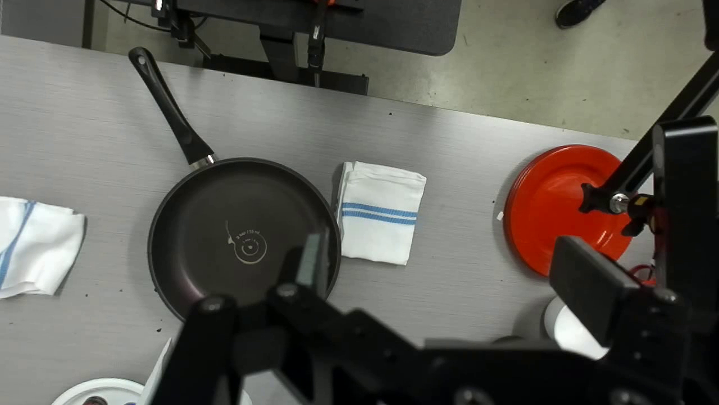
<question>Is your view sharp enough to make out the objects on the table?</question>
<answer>Yes, the objects on the table are mostly clear and evenly lit.</answer>
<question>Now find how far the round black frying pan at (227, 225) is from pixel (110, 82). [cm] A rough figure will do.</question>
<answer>About 30cm.</answer>
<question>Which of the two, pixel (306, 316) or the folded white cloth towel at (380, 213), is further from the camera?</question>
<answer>The folded white cloth towel at (380, 213).</answer>
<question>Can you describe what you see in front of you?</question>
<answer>I'm looking down at a grey table with a dark frying pan, white cloths with blue stripes, and a round red plate or dish on it. Dark mechanical parts cover much of the bottom and right of the view. Beyond the table there is a pale floor, a dark surface with some equipment, and part of a dark shoe.</answer>
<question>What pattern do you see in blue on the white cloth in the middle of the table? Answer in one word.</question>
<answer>Stripes</answer>
